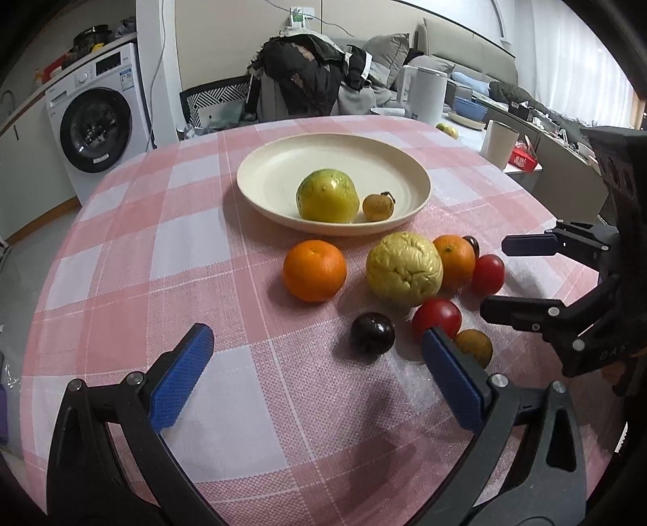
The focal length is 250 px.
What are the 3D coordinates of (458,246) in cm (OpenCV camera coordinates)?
(10.7, -0.6, 16.7)

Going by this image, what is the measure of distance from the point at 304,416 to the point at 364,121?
550 mm

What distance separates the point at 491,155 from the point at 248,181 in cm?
74.5

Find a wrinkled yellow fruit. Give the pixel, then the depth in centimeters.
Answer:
(403, 268), 14.2 centimeters

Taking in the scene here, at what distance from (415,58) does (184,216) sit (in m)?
1.971

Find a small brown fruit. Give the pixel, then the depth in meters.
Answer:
(378, 207), 0.216 meters

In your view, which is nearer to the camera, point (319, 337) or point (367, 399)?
point (367, 399)

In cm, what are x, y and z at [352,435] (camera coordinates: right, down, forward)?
(2.0, 10.2, 11.2)

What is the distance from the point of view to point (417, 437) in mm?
108

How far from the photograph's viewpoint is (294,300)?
0.583 feet

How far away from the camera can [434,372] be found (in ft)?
0.310

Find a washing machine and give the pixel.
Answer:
[97, 121]

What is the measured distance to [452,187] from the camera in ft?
0.987

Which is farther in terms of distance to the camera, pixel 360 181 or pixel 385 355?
pixel 360 181

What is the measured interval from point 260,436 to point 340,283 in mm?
112

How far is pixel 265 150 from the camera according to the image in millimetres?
301

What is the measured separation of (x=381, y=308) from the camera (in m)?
0.174

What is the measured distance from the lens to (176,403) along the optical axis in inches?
2.72

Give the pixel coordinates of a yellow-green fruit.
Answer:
(326,195)

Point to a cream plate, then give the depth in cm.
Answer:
(283, 170), 29.9 cm

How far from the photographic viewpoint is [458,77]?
5.236ft

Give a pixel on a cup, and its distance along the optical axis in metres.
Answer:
(500, 144), 0.545 metres
